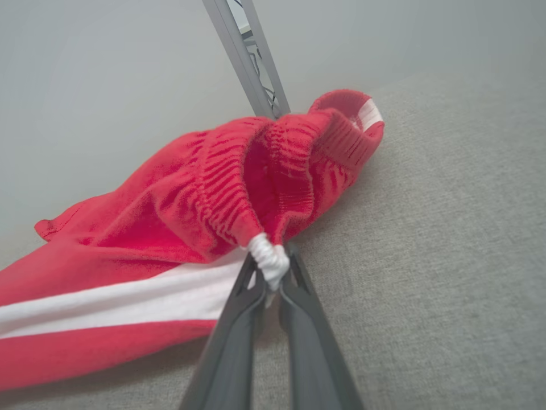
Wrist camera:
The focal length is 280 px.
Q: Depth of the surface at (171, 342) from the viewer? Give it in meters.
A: Maybe 0.117 m.
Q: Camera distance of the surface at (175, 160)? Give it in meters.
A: The surface at (175, 160) sits about 0.121 m away.
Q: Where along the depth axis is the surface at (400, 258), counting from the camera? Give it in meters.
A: It's roughly 0.128 m from the lens.
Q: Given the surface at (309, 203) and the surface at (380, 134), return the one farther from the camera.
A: The surface at (380, 134) sits farther back.
